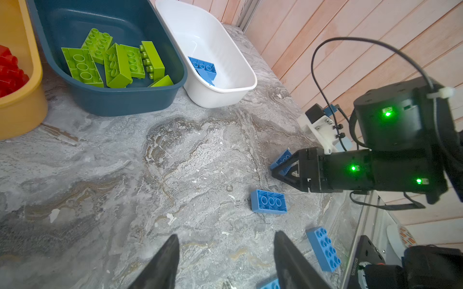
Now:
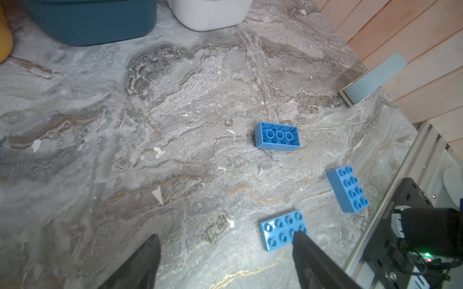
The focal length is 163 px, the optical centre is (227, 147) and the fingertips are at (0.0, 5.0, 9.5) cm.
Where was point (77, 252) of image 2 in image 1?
out of view
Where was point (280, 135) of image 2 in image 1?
[271, 201]
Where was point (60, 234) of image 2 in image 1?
out of view
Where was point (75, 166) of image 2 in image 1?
[91, 236]
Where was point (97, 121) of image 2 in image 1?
[116, 189]
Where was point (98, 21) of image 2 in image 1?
[133, 103]
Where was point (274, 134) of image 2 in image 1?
[267, 200]
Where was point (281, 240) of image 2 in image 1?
out of view
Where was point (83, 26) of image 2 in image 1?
[119, 106]
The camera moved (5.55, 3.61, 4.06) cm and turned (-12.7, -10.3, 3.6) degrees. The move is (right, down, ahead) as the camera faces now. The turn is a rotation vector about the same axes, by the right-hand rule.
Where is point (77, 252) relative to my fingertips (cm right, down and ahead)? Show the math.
In image 1: out of view, so can't triangulate
Estimated depth ≈ 15.3 cm
Right of the camera ≈ -14.2 cm
Down from the camera ≈ 9.3 cm
From the fingertips = (right, down, depth) − fingertips = (-14.2, 9.3, 15.3) − (0.0, 5.0, 9.5) = (-14.2, 4.3, 5.8) cm
If I closed now, would that point be between the fingertips? no
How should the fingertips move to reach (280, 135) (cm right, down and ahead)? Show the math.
In image 1: (271, 201)
Lens distortion: small, but non-square pixels can throw off triangulation
Estimated depth ≈ 24.3 cm
Right of the camera ≈ 7.9 cm
Down from the camera ≈ -1.6 cm
From the fingertips = (right, down, depth) − fingertips = (7.9, -1.6, 24.3) − (0.0, 5.0, 9.5) = (7.9, -6.6, 14.8) cm
If I closed now, would that point be between the fingertips? no
